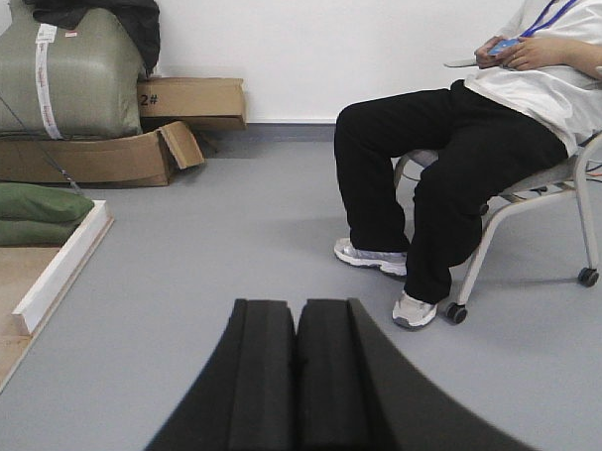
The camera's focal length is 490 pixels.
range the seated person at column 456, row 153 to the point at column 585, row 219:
0.53 m
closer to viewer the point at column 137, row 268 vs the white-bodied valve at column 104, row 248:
no white-bodied valve visible
